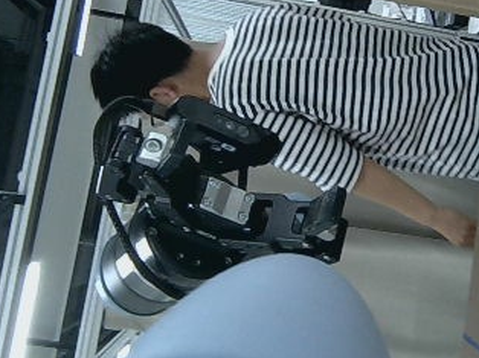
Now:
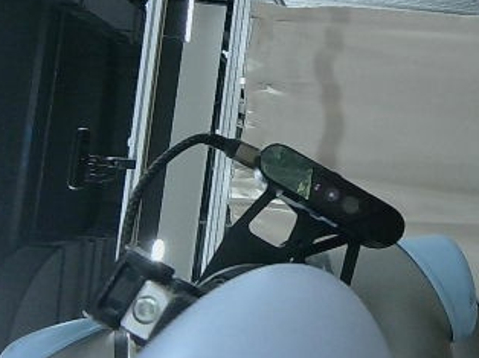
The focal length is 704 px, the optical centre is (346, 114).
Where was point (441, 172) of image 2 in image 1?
hidden
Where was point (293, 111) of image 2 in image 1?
hidden
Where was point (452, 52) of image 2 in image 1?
hidden
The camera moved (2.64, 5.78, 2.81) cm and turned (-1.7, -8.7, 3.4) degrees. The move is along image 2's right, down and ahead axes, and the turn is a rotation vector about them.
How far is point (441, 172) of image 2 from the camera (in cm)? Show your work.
Same point in image 1: hidden, so can't triangulate
Estimated depth ~ 201.7 cm
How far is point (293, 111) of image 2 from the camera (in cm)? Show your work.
Same point in image 1: hidden, so can't triangulate
Estimated depth ~ 214.7 cm
